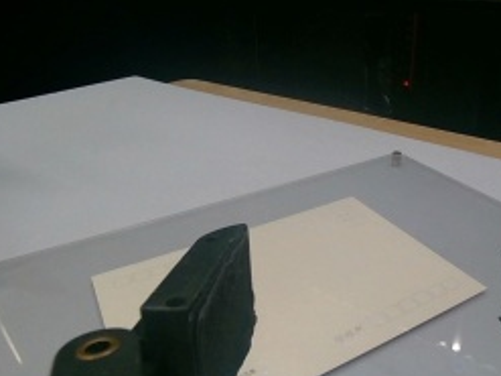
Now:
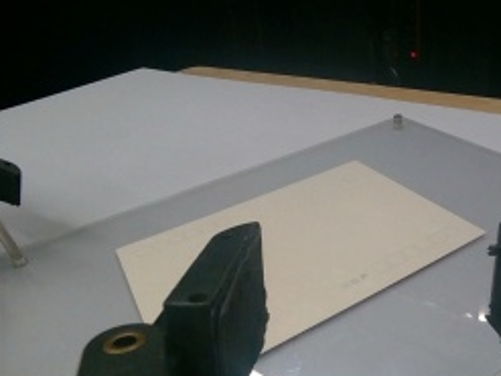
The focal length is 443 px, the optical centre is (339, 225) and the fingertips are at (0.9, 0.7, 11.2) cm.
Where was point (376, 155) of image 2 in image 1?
[373, 193]
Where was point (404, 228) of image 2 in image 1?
[402, 277]
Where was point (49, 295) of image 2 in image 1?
[12, 325]
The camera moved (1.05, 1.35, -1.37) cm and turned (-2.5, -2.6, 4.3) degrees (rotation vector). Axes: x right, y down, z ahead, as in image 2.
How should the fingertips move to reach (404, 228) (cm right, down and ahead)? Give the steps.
Match in image 1: (402, 277)
Lens distortion: small
With the camera's turn undone = (402, 277) rotated by (2.5, 2.6, -4.3) degrees = (425, 252)
Parallax in y = 252 − 228 = 24 px
Pixels from centre = 252 − 225 = 27 px
Depth = (focal length × move down − pixels from centre × move ahead) / parallax = (443 × 1.35 − 27 × (-1.37)) / 24 = (598.05 − (-36.99)) / 24 = 635.04 / 24 = 26.5 cm
Right of the camera = (x − centre x) × depth / focal length = (404 − 339) × 26.5 / 443 = 3.9 cm
Down from the camera = (y − centre y) × depth / focal length = (228 − 225) × 26.5 / 443 = 0.2 cm
From the fingertips = (right, down, depth) − fingertips = (3.9, 0.2, 26.5) − (0.9, 0.7, 11.2) = (3.0, -0.5, 15.3) cm
If I closed now, would that point be between the fingertips? no
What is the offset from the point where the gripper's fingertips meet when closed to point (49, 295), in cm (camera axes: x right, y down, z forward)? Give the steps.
Match in image 1: (12, 325)
Lens distortion: small
With the camera's turn undone = (12, 325) rotated by (2.5, 2.6, -4.3) degrees = (52, 325)
Parallax in y = 325 − 295 = 30 px
Pixels from centre = 325 − 225 = 100 px
Depth = (focal length × move down − pixels from centre × move ahead) / parallax = (443 × 1.35 − 100 × (-1.37)) / 30 = (598.05 − (-137)) / 30 = 735.05 / 30 = 24.5 cm
Right of the camera ≈ -16.2 cm
Down from the camera ≈ 3.9 cm
From the fingertips = (right, down, depth) − fingertips = (-16.2, 3.9, 24.5) − (0.9, 0.7, 11.2) = (-17.1, 3.2, 13.3) cm
If I closed now, would that point be between the fingertips? no
